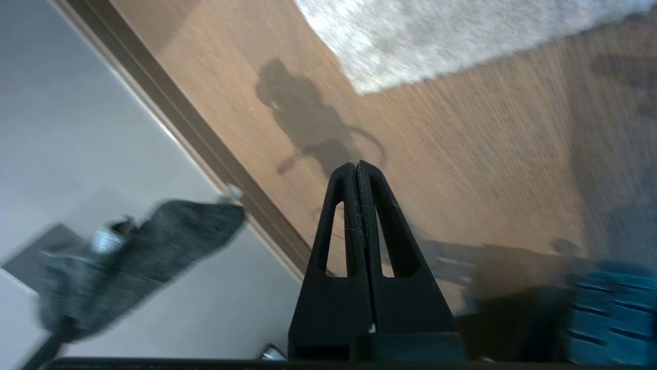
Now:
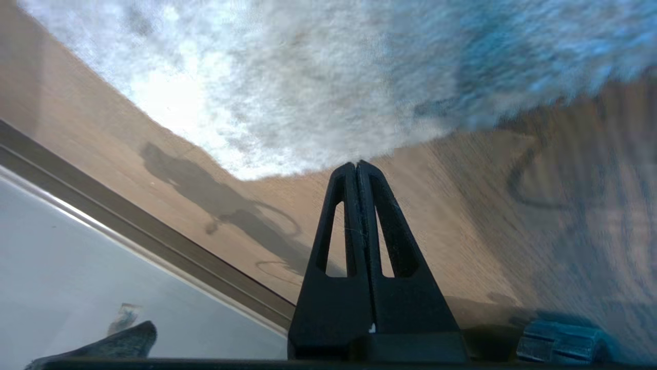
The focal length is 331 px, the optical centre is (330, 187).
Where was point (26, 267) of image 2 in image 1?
[126, 163]
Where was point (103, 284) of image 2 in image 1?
[178, 198]
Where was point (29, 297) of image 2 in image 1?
[123, 189]
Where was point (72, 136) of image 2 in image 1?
[198, 54]
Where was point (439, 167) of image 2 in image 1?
[561, 78]
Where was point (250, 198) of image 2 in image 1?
[350, 122]
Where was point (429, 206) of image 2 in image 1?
[534, 126]
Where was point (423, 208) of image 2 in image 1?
[526, 130]
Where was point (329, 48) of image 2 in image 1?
out of view
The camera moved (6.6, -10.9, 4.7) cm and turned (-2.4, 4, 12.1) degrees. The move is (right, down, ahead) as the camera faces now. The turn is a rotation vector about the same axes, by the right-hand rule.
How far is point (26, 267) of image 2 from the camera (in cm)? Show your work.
Same point in image 1: (126, 163)
Lens distortion: small
Without the rotation = (126, 163) rotated by (2.4, -4, -12.1) degrees = (90, 196)
Shift in y = 196 - 267 = -71 px
Pixels from centre = 196 - 187 = 9 px
Depth = (focal length * move down - pixels from centre * move ahead) / shift = (331 * (-10.9) - 9 * 4.7) / (-71) = (-3607.9 - 42.3) / (-71) = -3650.2 / (-71) = 51.4 cm
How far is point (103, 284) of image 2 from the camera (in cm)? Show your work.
Same point in image 1: (178, 198)
Lens distortion: small
Without the rotation = (178, 198) rotated by (2.4, -4, -12.1) degrees = (154, 219)
Shift in y = 219 - 284 = -65 px
Pixels from centre = 219 - 187 = 32 px
Depth = (focal length * move down - pixels from centre * move ahead) / shift = (331 * (-10.9) - 32 * 4.7) / (-65) = (-3607.9 - 150.4) / (-65) = -3758.3 / (-65) = 57.8 cm
